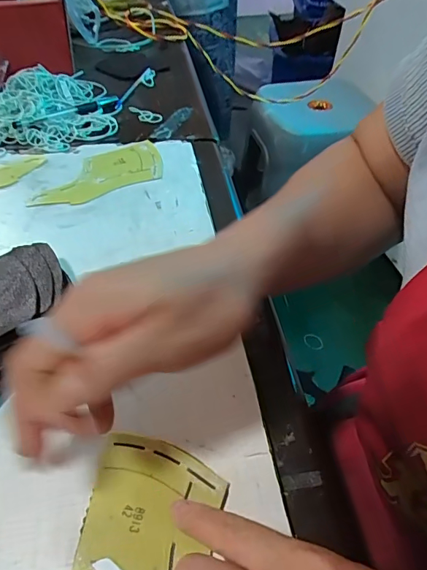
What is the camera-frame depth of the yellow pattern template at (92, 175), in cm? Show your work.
Opposite edges: (29, 204), (162, 159)
Physical size across the view ≈ 14.3 cm
Apparent size = √((162 − 29)² + (204 − 159)²) = 140 px
Focal length ≈ 440 px
Depth = focal length × physical size ÷ apparent size = 440 × 14.3 ÷ 140 = 44.9 cm
